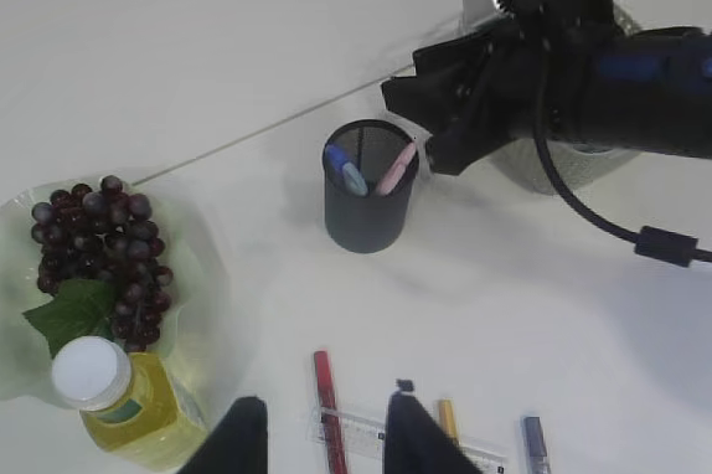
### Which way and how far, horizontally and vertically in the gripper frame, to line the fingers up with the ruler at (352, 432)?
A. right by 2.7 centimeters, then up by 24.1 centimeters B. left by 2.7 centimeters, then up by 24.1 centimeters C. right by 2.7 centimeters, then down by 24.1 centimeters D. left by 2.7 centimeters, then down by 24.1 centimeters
C.

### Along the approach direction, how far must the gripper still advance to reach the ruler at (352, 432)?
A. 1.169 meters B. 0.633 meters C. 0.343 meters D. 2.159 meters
C.

